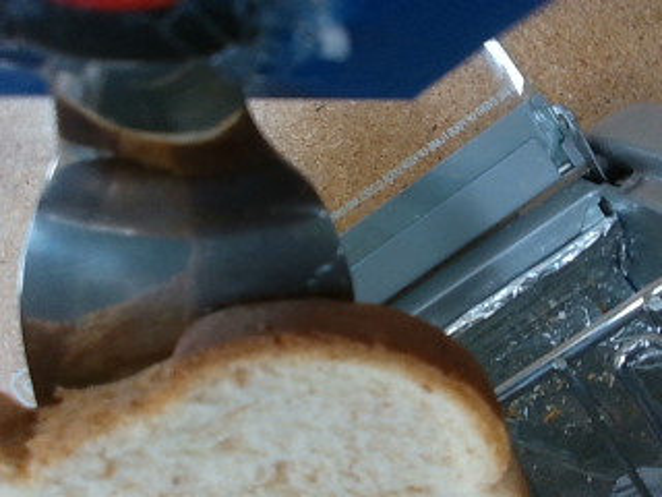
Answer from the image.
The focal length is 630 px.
### What's the camera depth reading for the point at [489, 276]?
A. 0.098 m B. 0.166 m
B

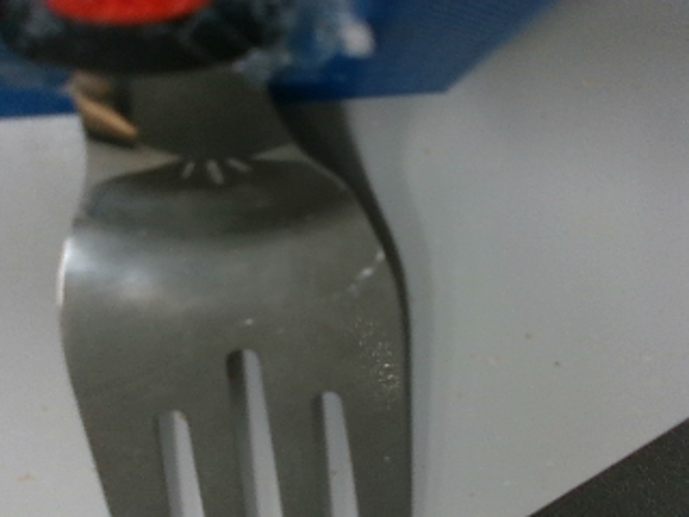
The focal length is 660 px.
### What's the camera depth reading for the point at [268, 263]?
A. 0.079 m B. 0.137 m C. 0.236 m
A

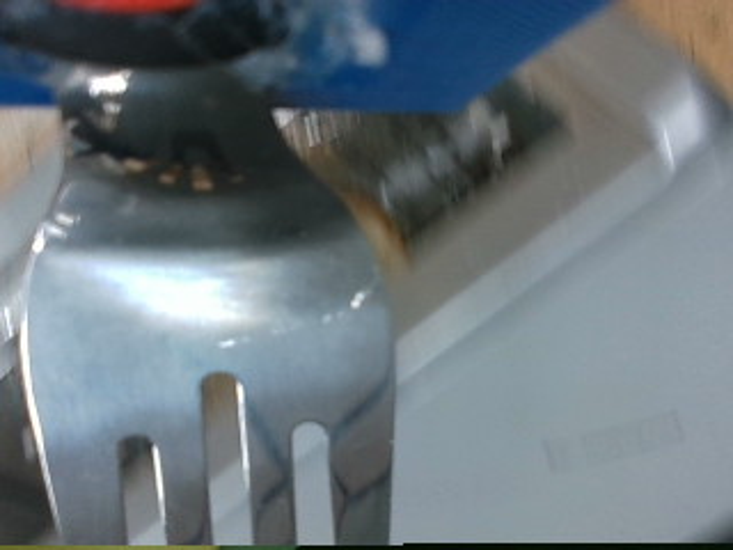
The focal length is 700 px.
### What's the camera depth reading for the point at [550, 81]?
A. 0.064 m B. 0.106 m C. 0.175 m
C

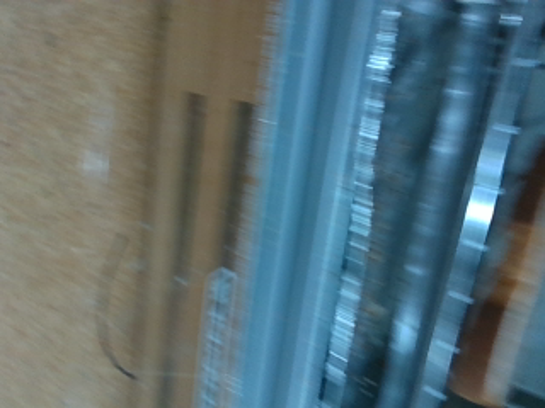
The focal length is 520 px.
### What's the camera depth reading for the point at [222, 101]?
A. 0.410 m B. 0.192 m
B

